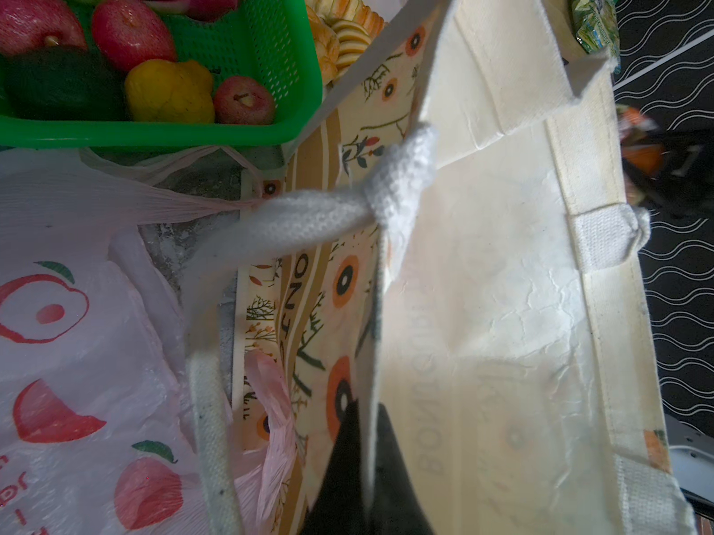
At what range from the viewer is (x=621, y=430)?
21.3cm

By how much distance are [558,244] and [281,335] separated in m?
0.203

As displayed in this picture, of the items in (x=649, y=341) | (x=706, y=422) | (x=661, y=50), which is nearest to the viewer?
(x=649, y=341)

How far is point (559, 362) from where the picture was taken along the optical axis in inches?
9.20

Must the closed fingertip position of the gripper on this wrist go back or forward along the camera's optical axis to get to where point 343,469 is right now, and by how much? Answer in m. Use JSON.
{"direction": "back", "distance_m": 0.028}

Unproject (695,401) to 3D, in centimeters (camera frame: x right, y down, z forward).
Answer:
(63.0, 23.4, 54.3)

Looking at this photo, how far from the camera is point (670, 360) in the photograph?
561 millimetres

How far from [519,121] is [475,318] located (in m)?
0.140

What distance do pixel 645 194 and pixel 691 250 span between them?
16.60 inches

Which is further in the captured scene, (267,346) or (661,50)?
(661,50)

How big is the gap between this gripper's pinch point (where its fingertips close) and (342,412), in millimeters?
12

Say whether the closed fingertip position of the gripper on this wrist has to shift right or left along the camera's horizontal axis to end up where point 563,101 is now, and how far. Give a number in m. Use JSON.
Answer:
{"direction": "right", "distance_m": 0.106}

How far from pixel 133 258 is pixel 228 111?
153 mm

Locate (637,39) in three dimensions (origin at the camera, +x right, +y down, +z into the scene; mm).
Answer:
(522, -394, 510)

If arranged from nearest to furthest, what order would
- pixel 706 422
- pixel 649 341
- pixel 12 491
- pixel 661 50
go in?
1. pixel 649 341
2. pixel 12 491
3. pixel 661 50
4. pixel 706 422

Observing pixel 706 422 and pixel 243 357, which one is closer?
pixel 243 357

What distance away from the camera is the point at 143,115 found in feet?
0.824

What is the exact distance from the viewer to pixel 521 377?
0.241 metres

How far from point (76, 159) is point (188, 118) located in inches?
3.98

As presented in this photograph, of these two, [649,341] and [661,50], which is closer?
[649,341]

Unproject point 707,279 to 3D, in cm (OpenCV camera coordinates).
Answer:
(61.4, 2.0, 49.7)

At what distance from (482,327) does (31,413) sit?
34.8 cm

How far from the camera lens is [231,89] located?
28.4 cm

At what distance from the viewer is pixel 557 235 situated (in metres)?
0.213

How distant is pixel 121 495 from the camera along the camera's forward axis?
0.258 meters

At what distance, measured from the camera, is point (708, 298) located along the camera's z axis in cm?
50.0

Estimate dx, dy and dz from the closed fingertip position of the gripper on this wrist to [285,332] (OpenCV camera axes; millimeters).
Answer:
(-38, -17, 53)
